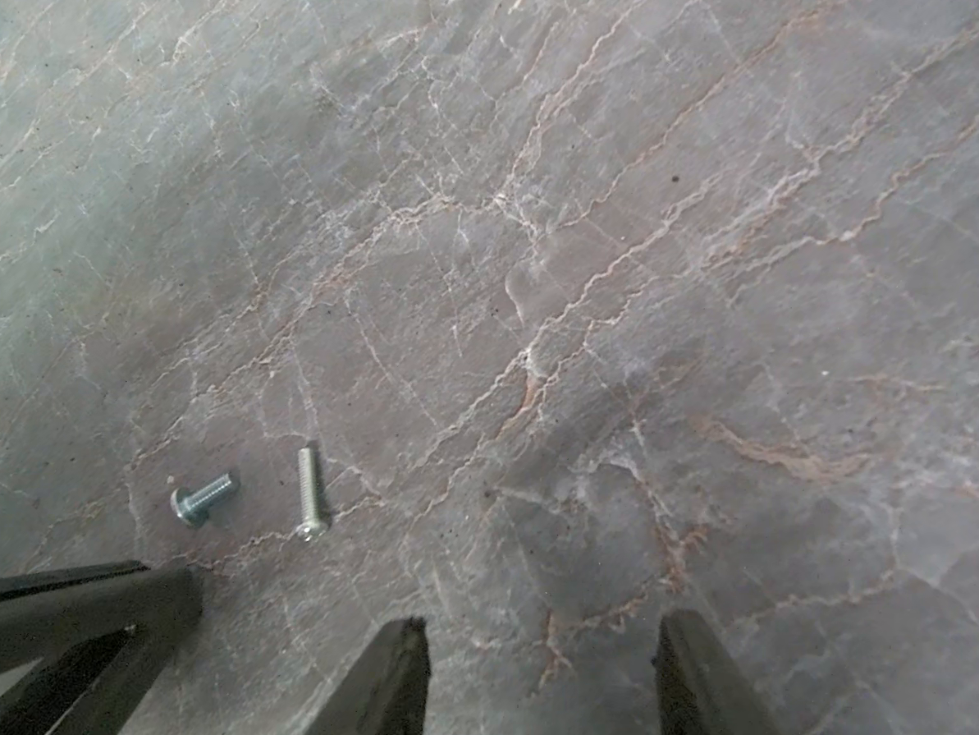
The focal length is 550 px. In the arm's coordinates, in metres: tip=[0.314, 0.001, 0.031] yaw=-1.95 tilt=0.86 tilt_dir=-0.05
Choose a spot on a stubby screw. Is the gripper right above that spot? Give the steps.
Stubby screw: pixel (314, 525)
Where the gripper would land: (583, 643)
Gap right in the image ~ -0.073 m
Gap up in the image ~ 0.023 m
Image right, in the arm's axes = (cos(yaw), sin(yaw)) = (cos(-1.95), sin(-1.95)) = (-0.370, -0.929)
Image up, in the arm's axes = (-sin(yaw), cos(yaw)) = (0.929, -0.370)
Move = gap right * image right + gap up * image up = -0.073 * (-0.370, -0.929) + 0.023 * (0.929, -0.370) = (0.048, 0.059) m
New position = tip + move = (0.314, 0.001) + (0.048, 0.059) = (0.362, 0.060) m
Distance to move = sqrt(0.048**2 + 0.059**2) = 0.076 m
Lined up (within 0.02 m)? 0.076 >= 0.02, so no
